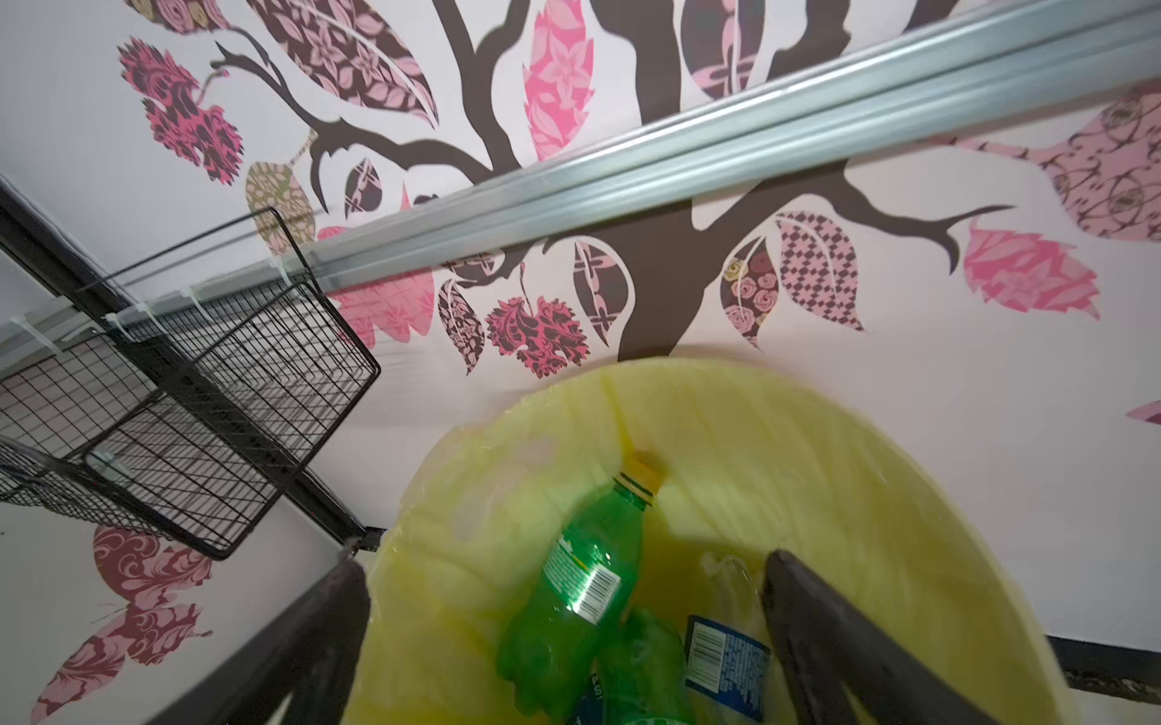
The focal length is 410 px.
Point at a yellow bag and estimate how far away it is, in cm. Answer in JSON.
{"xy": [783, 474], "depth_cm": 24.5}
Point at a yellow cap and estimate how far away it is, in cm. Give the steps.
Location: (638, 476)
Opposite edges: (623, 460), (659, 487)
Size in the image = sqrt((659 - 623)^2 + (487 - 460)^2) = 45 px
Real size: about 3.1 cm
Distance from the camera = focal length * real size / size in the image = 410 * 3.1 / 45 = 28.2 cm
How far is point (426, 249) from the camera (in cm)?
24.2
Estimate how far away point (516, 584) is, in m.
0.300
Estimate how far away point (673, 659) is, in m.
0.276
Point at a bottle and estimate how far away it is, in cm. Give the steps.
Location: (570, 615)
Opposite edges: (544, 565), (624, 608)
Size in the image = sqrt((624 - 544)^2 + (608 - 565)^2) = 91 px
Real size: about 5.8 cm
Distance from the camera = focal length * real size / size in the image = 410 * 5.8 / 91 = 26.1 cm
